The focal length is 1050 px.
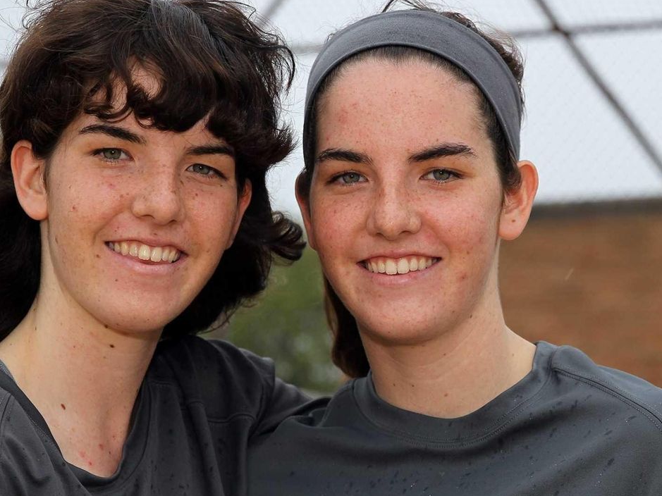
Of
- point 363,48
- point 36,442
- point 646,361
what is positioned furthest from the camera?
point 646,361

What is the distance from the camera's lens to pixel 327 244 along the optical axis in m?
2.51

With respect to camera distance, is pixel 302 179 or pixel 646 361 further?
pixel 646 361

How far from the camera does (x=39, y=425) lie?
218 centimetres

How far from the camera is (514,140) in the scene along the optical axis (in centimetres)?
258

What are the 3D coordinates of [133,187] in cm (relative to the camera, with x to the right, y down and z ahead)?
(-44, -13, 233)

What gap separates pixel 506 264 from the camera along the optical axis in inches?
454

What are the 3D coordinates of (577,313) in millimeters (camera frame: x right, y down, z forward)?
(2666, 706, 11315)

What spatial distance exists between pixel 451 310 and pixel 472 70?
1.86 feet

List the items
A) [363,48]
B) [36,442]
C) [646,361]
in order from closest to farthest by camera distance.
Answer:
[36,442]
[363,48]
[646,361]

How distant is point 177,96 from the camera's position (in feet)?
7.62

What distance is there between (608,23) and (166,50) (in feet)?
11.1

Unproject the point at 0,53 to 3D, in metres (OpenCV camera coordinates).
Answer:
(-1.65, -0.97, 5.29)

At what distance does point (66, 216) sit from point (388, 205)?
72 cm

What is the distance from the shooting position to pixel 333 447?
254 centimetres

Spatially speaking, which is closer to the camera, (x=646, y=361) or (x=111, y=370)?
(x=111, y=370)

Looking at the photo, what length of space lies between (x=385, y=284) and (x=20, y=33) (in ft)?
3.64

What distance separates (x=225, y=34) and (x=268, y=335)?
835 cm

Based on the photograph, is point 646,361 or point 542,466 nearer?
point 542,466

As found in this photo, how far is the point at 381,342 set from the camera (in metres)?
2.57

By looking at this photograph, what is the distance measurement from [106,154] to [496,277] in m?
1.02

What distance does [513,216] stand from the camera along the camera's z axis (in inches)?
103

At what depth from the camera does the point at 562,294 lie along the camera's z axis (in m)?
11.4
